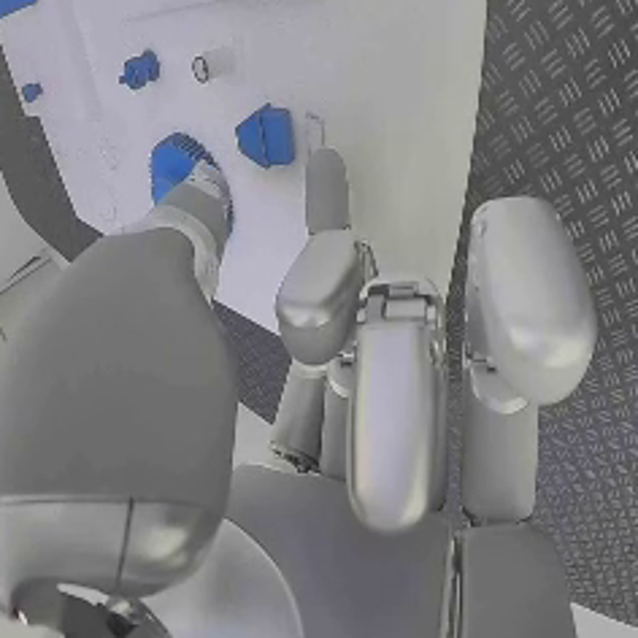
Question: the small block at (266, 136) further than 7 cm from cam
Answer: yes

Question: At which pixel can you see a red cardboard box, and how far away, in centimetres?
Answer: This photo doesn't show any red cardboard box.

